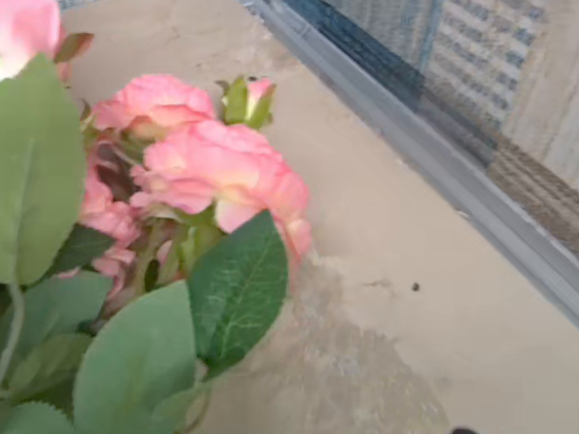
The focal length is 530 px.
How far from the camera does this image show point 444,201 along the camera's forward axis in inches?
11.45

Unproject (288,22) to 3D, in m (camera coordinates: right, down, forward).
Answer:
(-0.004, -0.170, 0.488)

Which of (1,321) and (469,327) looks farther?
(469,327)

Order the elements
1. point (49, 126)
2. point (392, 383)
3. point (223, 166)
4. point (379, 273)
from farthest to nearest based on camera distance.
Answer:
point (379, 273)
point (392, 383)
point (223, 166)
point (49, 126)

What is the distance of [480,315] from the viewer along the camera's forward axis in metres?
0.250

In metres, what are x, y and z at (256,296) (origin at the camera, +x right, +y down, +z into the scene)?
(-0.012, 0.023, 0.175)

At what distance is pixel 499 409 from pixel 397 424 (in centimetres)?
3.9

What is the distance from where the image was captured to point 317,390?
22.1 centimetres

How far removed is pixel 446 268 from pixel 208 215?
12.1 cm

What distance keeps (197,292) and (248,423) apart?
0.060 m

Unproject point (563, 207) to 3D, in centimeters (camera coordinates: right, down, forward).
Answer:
(14.8, -0.7, 33.1)

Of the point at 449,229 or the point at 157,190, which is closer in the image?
the point at 157,190

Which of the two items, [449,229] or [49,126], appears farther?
[449,229]

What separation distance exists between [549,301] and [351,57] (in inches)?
10.08

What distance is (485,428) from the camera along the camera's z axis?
0.219 m

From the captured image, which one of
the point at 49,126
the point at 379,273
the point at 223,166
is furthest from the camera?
the point at 379,273

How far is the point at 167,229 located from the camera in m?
0.211

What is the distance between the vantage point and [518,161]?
34.6cm

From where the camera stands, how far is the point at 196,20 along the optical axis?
1.321 ft

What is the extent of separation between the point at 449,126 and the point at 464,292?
16.0cm

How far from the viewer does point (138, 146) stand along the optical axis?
225 millimetres

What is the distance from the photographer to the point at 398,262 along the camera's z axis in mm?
265

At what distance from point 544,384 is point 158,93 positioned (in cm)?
19.0
